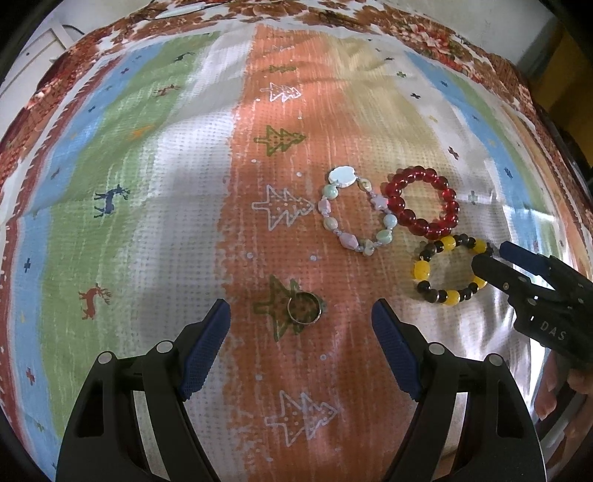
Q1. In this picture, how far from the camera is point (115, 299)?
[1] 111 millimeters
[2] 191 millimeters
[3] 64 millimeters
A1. 1

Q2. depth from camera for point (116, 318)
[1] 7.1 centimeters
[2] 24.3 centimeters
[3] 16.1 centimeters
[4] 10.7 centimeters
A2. 4

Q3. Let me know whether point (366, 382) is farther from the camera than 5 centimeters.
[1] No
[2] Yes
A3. 2

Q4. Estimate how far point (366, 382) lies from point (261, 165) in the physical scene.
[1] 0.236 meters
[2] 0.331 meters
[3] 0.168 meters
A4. 3

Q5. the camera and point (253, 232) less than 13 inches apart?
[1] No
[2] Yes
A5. 2

